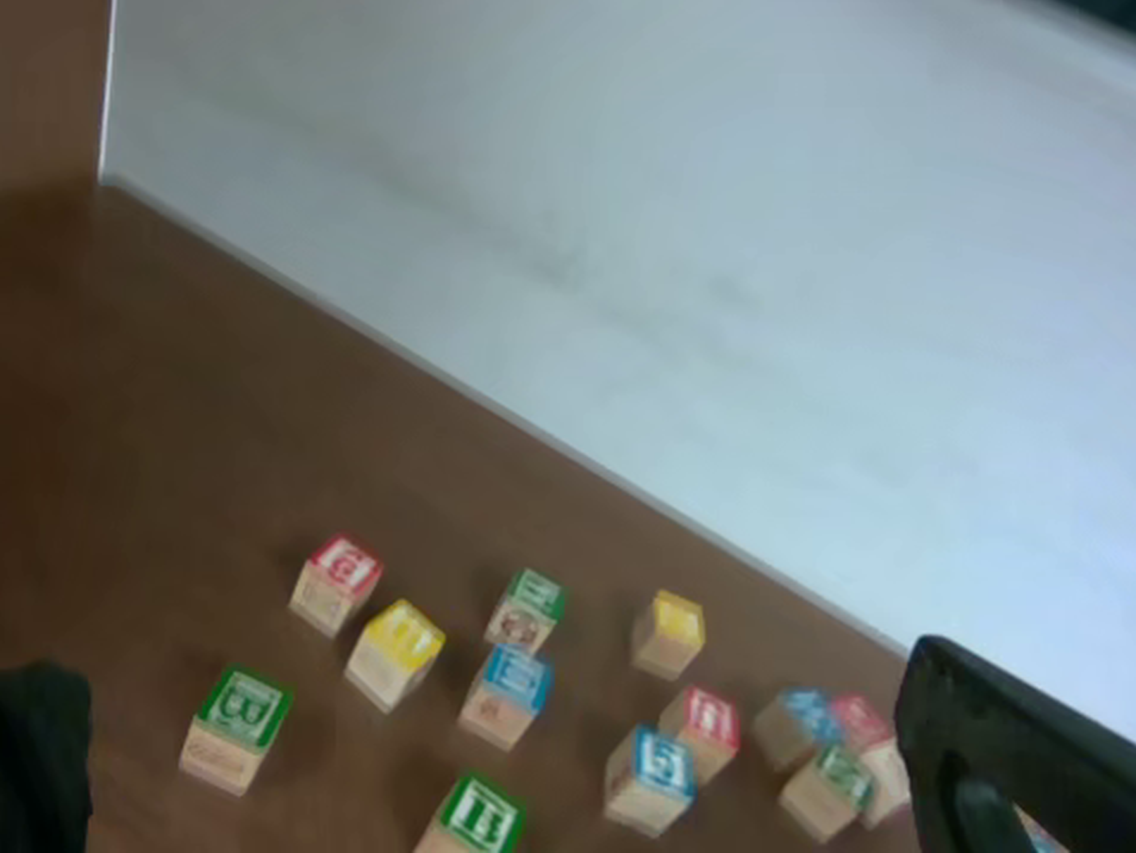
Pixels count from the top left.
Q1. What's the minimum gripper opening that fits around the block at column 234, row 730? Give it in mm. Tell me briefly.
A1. About 29 millimetres, judging by the image.

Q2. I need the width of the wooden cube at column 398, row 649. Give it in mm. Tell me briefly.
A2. Roughly 45 millimetres.

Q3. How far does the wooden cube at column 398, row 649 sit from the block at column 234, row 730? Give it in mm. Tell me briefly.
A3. Close to 86 millimetres.

